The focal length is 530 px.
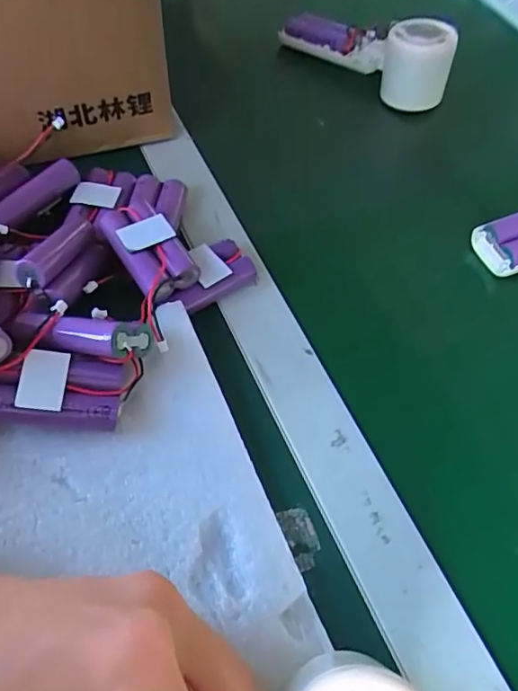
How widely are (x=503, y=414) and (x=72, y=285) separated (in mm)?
510

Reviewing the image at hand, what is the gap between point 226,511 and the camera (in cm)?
25.3

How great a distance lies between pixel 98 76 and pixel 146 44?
4.9 centimetres

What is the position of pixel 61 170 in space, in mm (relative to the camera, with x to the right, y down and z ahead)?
(-130, -116, 347)

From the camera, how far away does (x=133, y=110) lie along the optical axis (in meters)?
0.381

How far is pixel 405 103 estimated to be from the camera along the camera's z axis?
1.514 feet

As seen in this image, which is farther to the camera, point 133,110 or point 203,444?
point 133,110

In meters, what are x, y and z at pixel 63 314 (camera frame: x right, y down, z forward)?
(-0.101, -0.016, 0.271)

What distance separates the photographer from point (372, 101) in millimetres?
482

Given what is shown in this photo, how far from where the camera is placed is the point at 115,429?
0.270 m

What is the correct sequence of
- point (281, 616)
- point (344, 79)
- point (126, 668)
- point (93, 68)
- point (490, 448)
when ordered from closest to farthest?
point (126, 668) < point (281, 616) < point (93, 68) < point (344, 79) < point (490, 448)

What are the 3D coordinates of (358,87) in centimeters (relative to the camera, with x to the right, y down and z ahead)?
(9.0, -23.5, 48.3)

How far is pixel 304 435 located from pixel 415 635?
109mm

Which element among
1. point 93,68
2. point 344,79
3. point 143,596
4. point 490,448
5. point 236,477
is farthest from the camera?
point 490,448

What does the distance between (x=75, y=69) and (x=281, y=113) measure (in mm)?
184

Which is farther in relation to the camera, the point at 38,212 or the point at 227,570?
the point at 38,212

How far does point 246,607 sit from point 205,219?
0.248 m

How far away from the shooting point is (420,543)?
0.865ft

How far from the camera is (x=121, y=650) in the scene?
0.159 m

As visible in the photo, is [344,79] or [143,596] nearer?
[143,596]

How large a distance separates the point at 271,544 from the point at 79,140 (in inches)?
12.32

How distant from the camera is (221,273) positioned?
31.9 centimetres

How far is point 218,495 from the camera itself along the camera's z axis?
25.6 cm
